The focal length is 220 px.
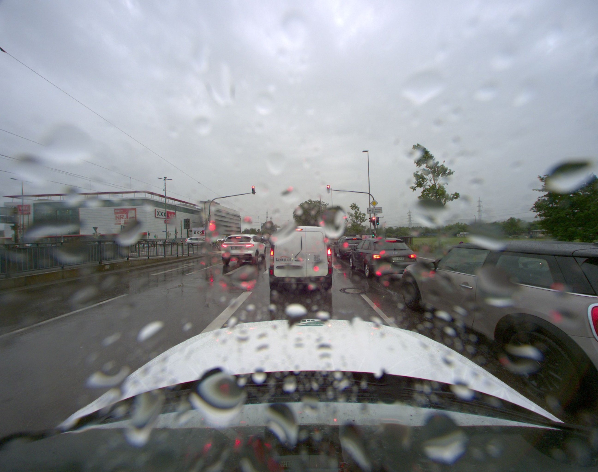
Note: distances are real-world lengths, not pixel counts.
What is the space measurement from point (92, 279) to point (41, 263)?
1.41 m

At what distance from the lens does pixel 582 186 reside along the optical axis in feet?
93.4

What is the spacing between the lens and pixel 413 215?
21841 millimetres

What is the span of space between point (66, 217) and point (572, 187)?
57011 millimetres

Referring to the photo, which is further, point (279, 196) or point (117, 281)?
point (117, 281)

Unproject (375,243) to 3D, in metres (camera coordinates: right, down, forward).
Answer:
(2.40, 0.30, 7.41)

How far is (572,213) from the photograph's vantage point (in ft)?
98.5

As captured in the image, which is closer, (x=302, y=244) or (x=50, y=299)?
(x=302, y=244)

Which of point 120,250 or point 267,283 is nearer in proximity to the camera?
point 267,283

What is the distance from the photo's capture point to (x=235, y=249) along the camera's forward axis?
37.5ft

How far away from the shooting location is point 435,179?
55.3ft

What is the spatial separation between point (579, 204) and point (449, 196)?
28928 millimetres

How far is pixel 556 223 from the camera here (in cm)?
3004

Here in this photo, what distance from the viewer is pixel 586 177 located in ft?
92.4

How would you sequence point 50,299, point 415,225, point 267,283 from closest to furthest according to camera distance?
point 267,283 → point 50,299 → point 415,225

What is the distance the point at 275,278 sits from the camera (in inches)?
229

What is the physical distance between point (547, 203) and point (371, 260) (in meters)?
40.1

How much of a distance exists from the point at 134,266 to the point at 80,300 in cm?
263

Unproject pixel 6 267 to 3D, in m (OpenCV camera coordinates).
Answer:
(-8.50, 0.92, 6.41)

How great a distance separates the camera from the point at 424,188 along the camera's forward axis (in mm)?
17006

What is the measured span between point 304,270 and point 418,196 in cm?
1641

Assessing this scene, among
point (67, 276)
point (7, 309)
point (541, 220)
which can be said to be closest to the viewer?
point (7, 309)

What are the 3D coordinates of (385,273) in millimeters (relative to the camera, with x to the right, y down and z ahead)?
(2637, 1239, 7207)
